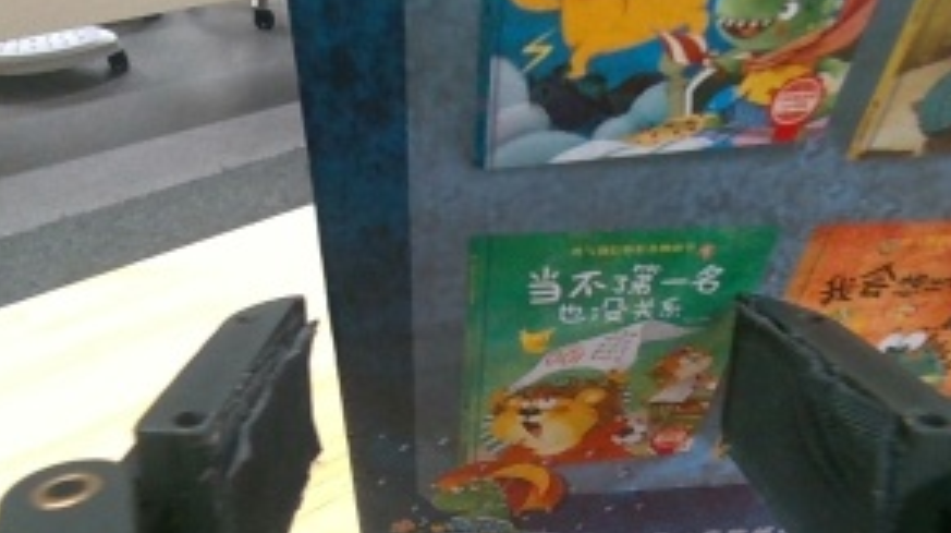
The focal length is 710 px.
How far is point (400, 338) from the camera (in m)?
0.099
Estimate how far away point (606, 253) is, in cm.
9.1
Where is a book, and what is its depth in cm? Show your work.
Position in the image: (678, 21)
Edges: (482, 39), (857, 39)
Size in pixels = 857 - 482 = 375 px
Actual size ~ 4.2 cm
Depth = focal length * actual size / size in pixels = 710 * 4.2 / 375 = 8.0 cm
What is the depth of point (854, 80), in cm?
8.0
